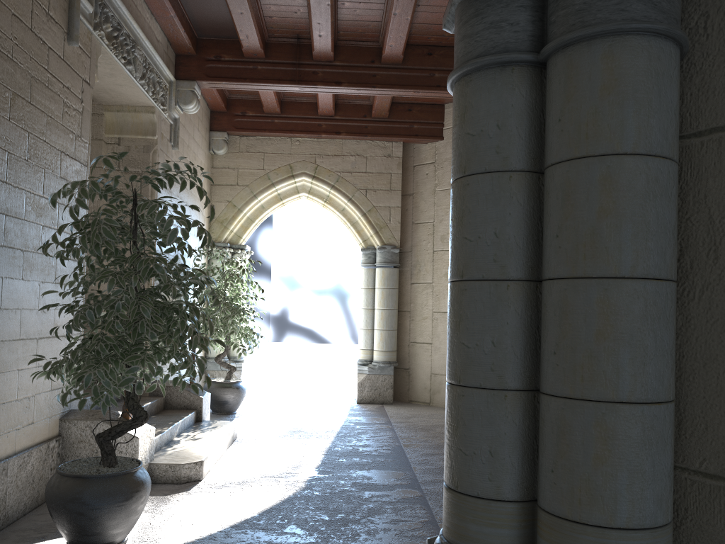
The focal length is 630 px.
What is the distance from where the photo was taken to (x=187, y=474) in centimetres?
354

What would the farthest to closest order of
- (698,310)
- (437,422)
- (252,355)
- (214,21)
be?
1. (252,355)
2. (437,422)
3. (214,21)
4. (698,310)

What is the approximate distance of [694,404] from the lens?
4.14 feet

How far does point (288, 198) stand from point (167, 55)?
232 centimetres

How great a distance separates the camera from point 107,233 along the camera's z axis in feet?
7.69

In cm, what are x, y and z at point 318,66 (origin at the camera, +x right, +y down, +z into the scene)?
(-37, -202, 539)

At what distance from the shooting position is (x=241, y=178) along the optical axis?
6967 millimetres

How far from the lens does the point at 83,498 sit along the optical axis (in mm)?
2410

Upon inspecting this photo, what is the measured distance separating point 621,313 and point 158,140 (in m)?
4.49

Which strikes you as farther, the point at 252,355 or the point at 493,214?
the point at 252,355

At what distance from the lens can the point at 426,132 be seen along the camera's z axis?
22.7 feet

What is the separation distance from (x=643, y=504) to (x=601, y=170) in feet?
2.06

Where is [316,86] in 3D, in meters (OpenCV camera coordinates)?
(-0.40, -1.85, 5.41)

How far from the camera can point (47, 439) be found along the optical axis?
316 centimetres

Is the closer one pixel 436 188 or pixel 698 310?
pixel 698 310

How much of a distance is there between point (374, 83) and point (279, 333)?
169 inches

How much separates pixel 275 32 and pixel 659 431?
497cm

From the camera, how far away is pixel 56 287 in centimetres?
322

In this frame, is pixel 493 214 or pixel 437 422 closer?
pixel 493 214

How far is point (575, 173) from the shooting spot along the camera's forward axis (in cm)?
121

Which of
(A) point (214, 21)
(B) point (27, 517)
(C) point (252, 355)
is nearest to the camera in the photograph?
(B) point (27, 517)

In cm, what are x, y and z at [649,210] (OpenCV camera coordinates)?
(54, -17, 117)

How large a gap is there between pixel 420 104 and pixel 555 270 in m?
6.07
